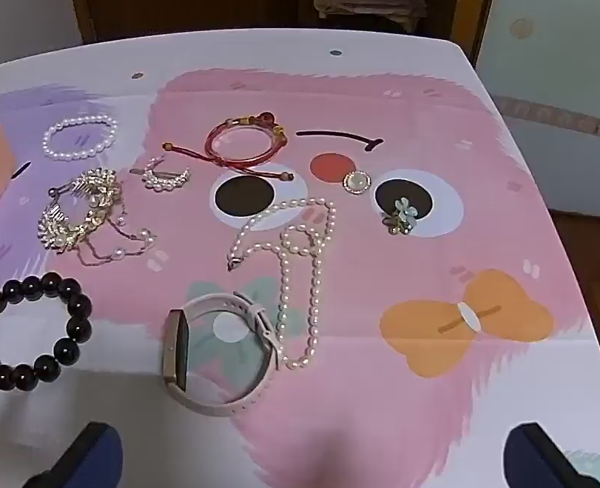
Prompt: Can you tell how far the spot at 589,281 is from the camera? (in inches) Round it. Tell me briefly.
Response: Looks like 43 inches.

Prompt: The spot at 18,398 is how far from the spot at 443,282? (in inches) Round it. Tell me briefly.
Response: Best guess: 11 inches.

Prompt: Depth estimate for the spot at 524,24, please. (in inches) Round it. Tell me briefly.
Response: The camera is 33 inches from the spot at 524,24.

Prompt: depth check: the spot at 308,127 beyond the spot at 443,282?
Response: Yes

